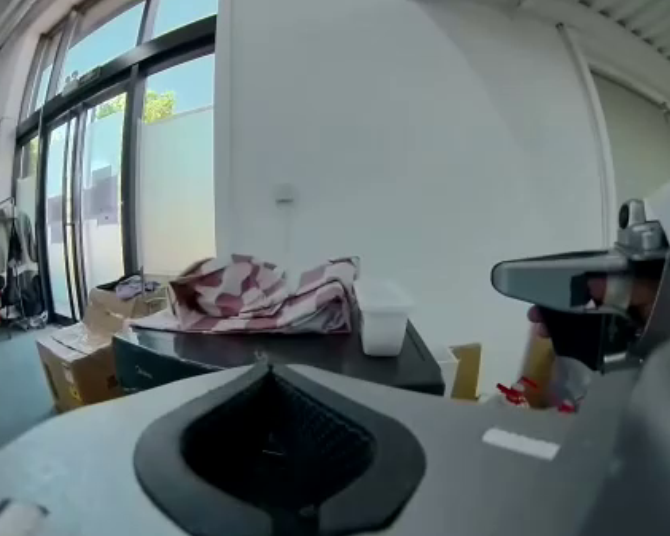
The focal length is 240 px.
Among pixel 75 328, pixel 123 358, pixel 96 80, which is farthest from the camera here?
pixel 96 80

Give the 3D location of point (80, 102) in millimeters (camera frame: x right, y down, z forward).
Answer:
(-2461, -1713, 1223)

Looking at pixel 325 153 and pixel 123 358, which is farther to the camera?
pixel 325 153

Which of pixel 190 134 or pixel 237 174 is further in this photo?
pixel 190 134

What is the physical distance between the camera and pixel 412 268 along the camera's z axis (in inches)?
45.98

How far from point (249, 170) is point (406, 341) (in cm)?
105.2

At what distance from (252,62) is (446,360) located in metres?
1.744

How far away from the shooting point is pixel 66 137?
1.283 meters

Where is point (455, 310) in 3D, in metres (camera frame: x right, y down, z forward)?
(0.606, 0.214, 1.202)

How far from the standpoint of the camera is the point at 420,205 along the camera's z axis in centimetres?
112.3

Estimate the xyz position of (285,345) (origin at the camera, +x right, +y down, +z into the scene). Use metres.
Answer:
(-0.081, 0.136, 0.403)

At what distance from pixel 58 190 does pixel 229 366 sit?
3.079 m

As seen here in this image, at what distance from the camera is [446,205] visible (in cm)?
112.2

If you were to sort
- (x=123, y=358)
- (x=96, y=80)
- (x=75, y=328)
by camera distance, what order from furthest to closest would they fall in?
(x=96, y=80), (x=75, y=328), (x=123, y=358)

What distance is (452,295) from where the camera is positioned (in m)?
1.190

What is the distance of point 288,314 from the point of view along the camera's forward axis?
444 millimetres

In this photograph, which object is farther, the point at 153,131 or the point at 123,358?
the point at 153,131

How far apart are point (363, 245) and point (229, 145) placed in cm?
84.6

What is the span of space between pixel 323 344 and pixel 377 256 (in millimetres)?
794

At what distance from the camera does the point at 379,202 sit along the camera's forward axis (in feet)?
3.673

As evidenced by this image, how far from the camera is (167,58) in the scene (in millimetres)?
1230

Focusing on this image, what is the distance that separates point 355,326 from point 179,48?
2305 mm

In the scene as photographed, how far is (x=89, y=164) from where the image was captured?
1.370m
